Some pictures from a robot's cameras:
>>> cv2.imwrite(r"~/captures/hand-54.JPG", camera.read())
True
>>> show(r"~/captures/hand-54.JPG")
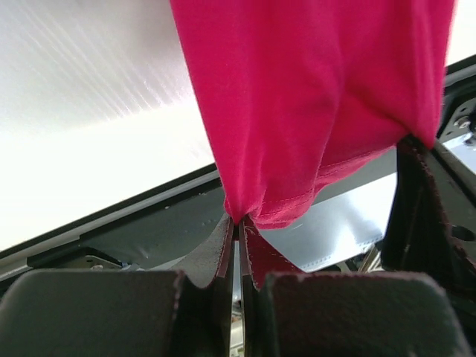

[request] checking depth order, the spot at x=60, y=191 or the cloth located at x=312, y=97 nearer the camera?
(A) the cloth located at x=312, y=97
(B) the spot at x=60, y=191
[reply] (A) the cloth located at x=312, y=97
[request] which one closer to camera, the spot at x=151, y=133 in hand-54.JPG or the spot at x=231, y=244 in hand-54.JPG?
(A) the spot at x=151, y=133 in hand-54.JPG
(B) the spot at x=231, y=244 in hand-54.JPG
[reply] (B) the spot at x=231, y=244 in hand-54.JPG
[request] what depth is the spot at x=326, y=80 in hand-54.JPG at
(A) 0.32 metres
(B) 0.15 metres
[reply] (B) 0.15 metres
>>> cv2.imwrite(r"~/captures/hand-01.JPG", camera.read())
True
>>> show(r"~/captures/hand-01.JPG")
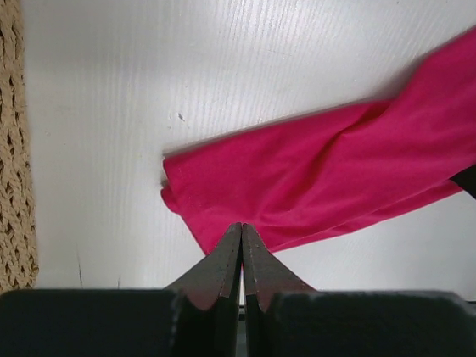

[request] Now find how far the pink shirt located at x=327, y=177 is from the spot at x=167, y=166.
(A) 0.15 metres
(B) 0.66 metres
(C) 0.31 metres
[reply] (A) 0.15 metres
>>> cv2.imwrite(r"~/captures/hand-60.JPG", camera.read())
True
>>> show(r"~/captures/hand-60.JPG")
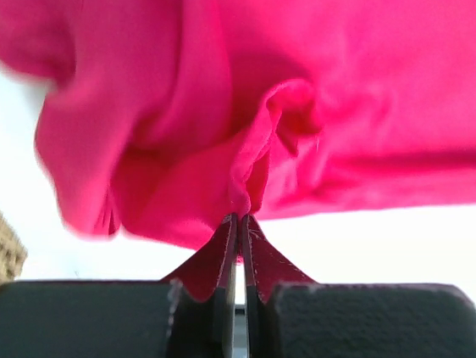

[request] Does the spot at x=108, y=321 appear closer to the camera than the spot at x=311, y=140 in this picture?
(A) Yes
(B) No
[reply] (A) Yes
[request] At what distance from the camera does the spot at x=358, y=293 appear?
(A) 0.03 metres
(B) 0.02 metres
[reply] (A) 0.03 metres
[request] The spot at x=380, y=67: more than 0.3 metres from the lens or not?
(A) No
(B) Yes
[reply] (A) No
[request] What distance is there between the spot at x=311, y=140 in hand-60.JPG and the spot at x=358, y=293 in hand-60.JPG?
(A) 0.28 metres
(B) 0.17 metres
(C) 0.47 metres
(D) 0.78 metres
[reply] (B) 0.17 metres
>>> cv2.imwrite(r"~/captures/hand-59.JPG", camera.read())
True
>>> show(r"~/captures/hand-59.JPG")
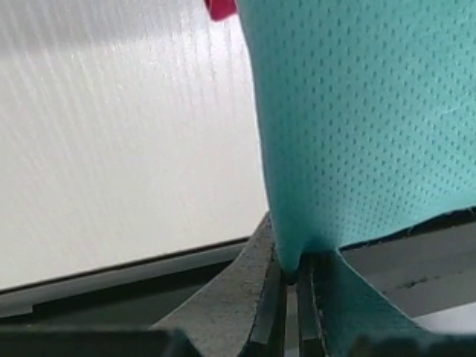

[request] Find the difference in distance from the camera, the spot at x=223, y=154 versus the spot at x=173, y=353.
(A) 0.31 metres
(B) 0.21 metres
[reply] (B) 0.21 metres
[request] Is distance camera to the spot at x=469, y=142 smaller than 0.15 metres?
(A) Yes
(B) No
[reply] (A) Yes
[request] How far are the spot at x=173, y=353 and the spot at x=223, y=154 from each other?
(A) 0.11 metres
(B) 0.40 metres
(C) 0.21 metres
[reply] (C) 0.21 metres
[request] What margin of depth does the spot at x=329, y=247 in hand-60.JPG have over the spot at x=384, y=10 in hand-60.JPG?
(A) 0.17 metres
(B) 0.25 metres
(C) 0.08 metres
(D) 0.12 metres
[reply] (A) 0.17 metres
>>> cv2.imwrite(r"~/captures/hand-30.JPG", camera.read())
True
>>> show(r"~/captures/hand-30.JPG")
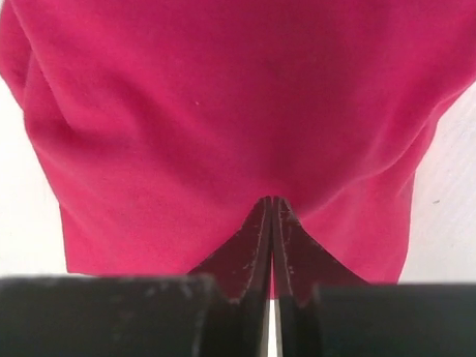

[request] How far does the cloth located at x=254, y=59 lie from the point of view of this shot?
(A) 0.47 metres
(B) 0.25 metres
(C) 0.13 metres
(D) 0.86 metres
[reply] (C) 0.13 metres
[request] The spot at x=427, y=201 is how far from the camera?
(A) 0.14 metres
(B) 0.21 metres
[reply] (B) 0.21 metres
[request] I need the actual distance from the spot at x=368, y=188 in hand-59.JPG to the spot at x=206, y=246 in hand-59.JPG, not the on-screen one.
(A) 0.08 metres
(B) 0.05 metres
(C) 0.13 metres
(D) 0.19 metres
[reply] (D) 0.19 metres
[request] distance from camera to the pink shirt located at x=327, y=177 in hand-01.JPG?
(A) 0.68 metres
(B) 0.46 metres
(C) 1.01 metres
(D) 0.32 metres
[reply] (D) 0.32 metres
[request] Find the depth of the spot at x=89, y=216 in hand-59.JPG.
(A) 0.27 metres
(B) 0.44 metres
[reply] (A) 0.27 metres
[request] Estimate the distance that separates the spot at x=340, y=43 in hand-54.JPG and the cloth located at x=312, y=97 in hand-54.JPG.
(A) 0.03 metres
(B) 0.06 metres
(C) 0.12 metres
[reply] (A) 0.03 metres
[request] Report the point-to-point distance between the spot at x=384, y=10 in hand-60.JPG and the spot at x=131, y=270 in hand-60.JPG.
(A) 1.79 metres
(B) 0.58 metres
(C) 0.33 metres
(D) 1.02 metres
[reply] (C) 0.33 metres
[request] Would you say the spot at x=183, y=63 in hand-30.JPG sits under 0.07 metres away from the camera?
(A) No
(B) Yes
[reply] (A) No
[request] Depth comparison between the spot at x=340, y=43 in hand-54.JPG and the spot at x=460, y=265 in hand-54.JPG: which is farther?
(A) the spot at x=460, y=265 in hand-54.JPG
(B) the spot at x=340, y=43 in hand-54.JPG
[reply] (B) the spot at x=340, y=43 in hand-54.JPG
